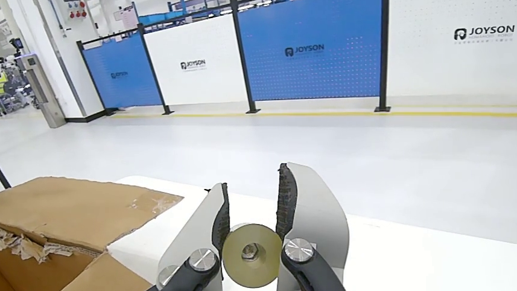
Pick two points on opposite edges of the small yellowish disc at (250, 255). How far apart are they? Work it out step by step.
Real size ≈ 2.5 cm
Edge pixels: (247, 287), (254, 223)
Size in the image = √((254 - 247)² + (287 - 223)²) = 64 px
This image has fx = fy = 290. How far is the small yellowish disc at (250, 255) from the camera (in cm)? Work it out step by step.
Distance = focal length × real size / size in the image = 290 × 2.5 / 64 = 11.3 cm
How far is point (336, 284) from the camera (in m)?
0.08
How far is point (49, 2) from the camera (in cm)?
353.9
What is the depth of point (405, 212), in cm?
142.5
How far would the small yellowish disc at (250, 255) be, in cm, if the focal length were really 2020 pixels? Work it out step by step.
Distance = focal length × real size / size in the image = 2020 × 2.5 / 64 = 78.9 cm
